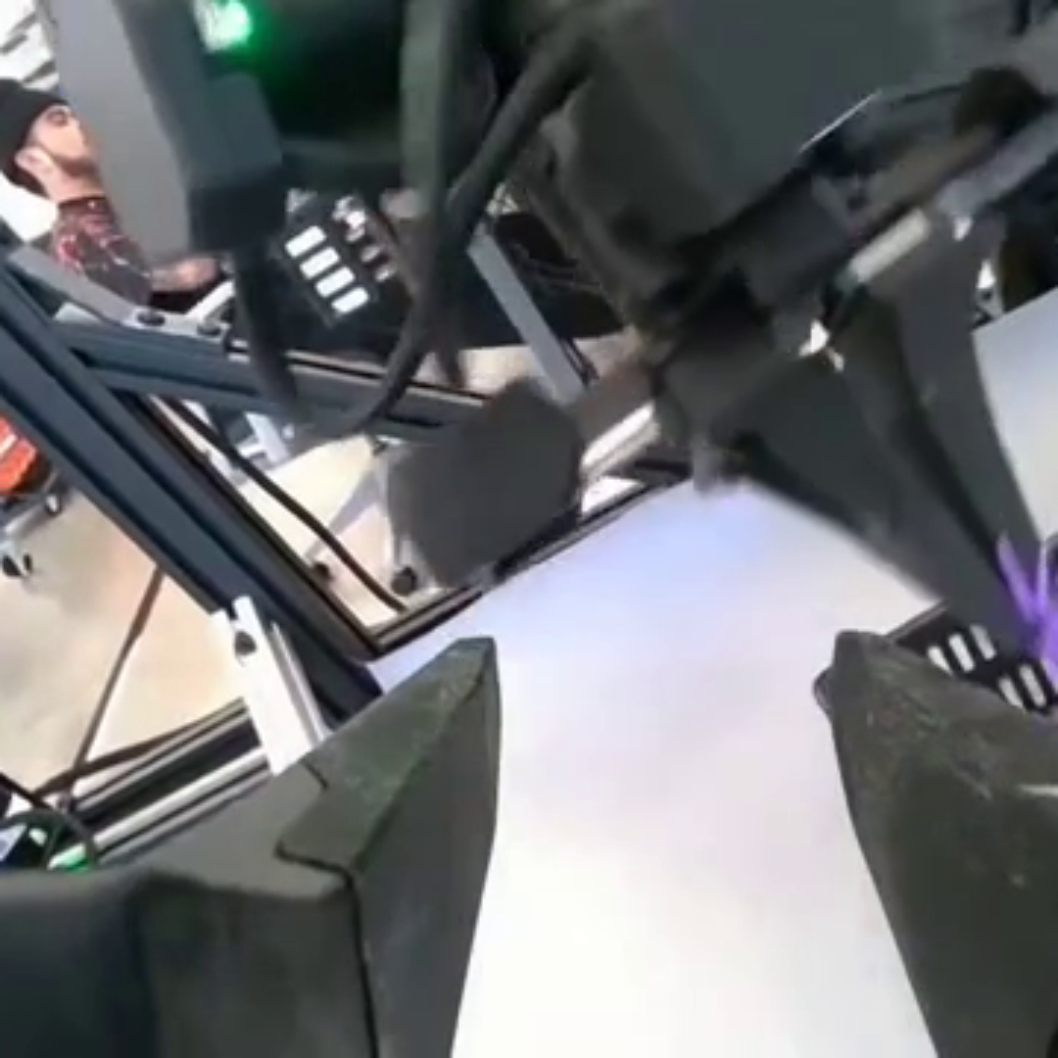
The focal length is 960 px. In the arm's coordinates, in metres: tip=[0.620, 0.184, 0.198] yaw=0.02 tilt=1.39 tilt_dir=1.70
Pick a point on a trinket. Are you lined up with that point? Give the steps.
Trinket: at (1041, 624)
Spot straight below the gripper: below the picture
Error right in the picture ~ 0.049 m
Error up in the picture ~ 0.077 m
Picture right, in the arm's axes = (cos(yaw), sin(yaw)) = (cos(0.02), sin(0.02)) = (1.000, 0.020)
Picture up, in the arm's axes = (-sin(yaw), cos(yaw)) = (-0.020, 1.000)
Move = error right * picture right + error up * picture up = 0.049 * (1.000, 0.020) + 0.077 * (-0.020, 1.000) = (0.047, 0.078) m
Target = tip + move = (0.620, 0.184) + (0.047, 0.078) = (0.667, 0.262) m
Length of the move = sqrt(0.047**2 + 0.078**2) = 0.091 m
Lined up (within 0.02 m)? 0.091 >= 0.02, so no
